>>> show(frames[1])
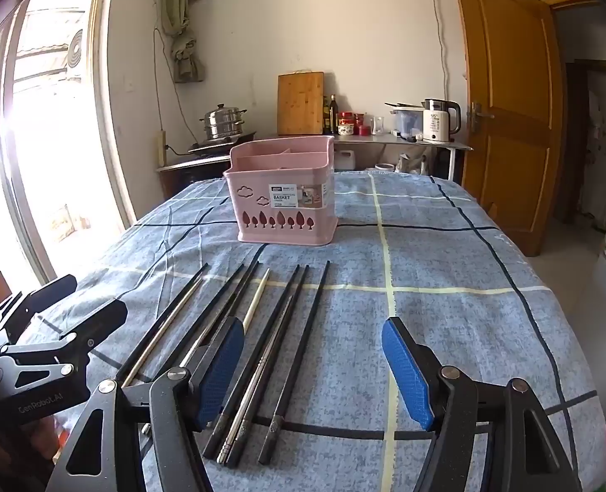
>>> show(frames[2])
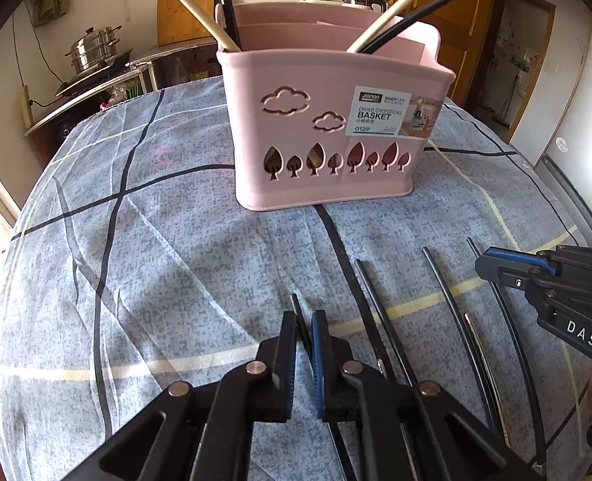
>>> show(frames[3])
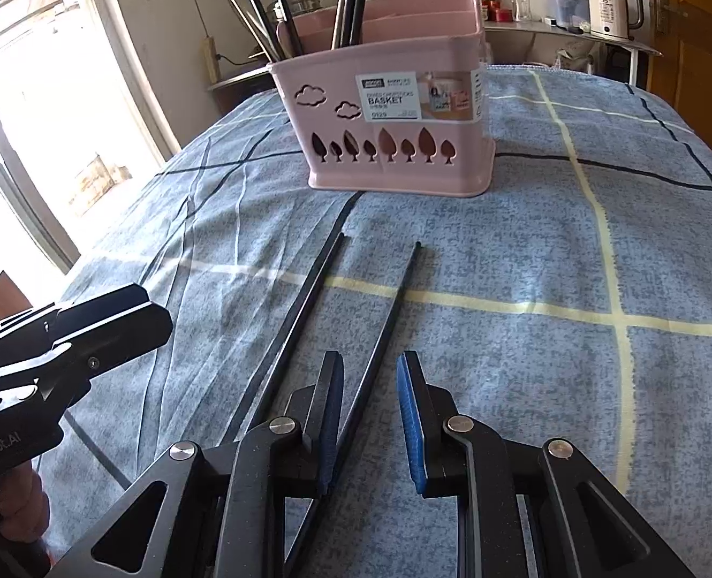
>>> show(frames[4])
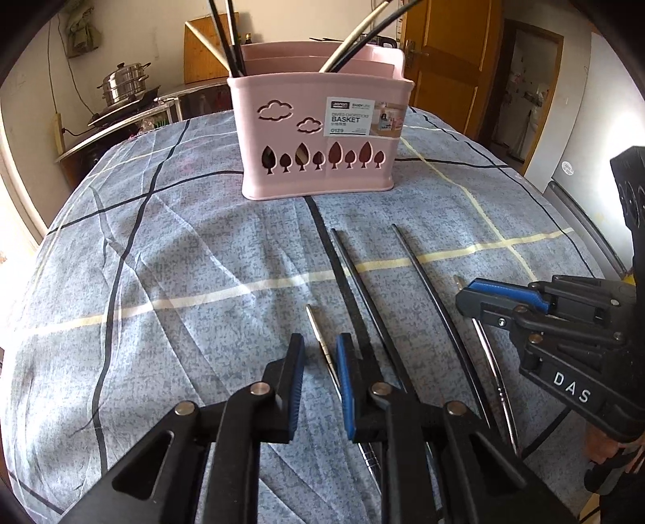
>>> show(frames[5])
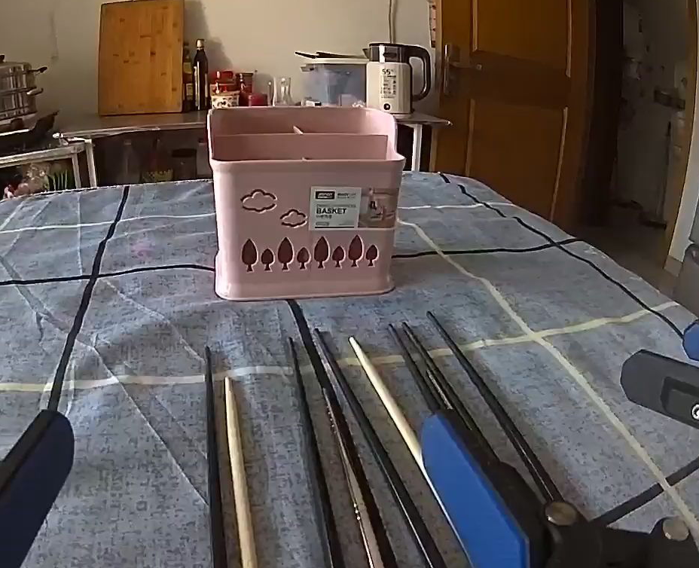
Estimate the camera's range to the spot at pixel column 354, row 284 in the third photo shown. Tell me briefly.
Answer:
I'd say 0.179 meters.
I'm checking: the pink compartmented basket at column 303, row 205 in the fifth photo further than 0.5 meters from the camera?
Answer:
nope
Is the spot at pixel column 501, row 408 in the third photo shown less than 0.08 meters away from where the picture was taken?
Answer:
nope
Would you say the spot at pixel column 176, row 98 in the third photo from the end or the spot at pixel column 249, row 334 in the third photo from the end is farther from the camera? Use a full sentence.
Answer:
I'd go with the spot at pixel column 176, row 98 in the third photo from the end.
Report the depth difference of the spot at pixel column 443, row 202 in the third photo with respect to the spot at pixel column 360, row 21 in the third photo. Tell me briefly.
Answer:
0.066 meters farther.
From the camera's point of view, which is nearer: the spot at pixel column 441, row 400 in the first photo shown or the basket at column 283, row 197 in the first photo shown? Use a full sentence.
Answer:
The spot at pixel column 441, row 400 in the first photo shown is closer.
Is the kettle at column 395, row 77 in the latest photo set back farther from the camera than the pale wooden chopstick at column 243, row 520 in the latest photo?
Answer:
yep
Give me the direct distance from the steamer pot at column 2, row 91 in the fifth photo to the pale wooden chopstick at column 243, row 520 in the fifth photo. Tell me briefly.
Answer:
Estimated: 1.467 meters.
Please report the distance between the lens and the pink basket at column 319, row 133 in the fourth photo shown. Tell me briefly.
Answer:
0.173 meters.
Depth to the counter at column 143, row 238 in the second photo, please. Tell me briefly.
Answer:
Maybe 0.156 meters.
